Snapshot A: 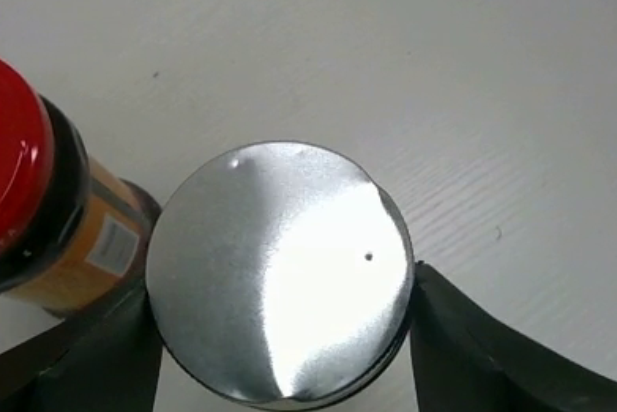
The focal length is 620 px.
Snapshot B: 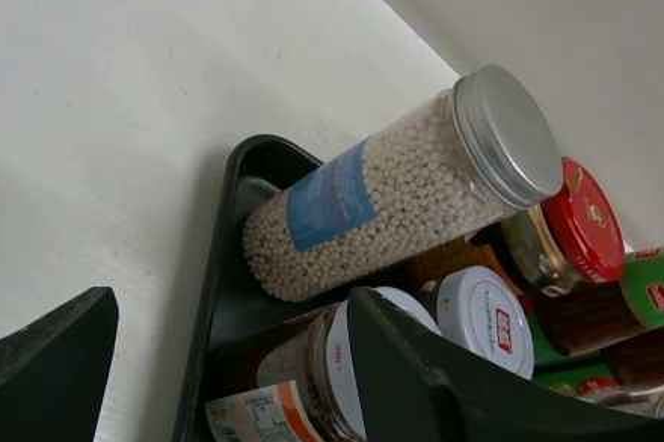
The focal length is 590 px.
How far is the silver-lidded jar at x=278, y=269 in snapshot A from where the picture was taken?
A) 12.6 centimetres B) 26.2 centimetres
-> A)
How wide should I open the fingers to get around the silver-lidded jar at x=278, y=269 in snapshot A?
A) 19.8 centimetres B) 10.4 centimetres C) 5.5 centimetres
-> C)
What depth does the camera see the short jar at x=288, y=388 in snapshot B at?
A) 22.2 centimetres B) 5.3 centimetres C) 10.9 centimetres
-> A)
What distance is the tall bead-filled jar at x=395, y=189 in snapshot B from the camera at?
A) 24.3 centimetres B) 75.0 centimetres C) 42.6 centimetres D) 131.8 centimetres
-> A)
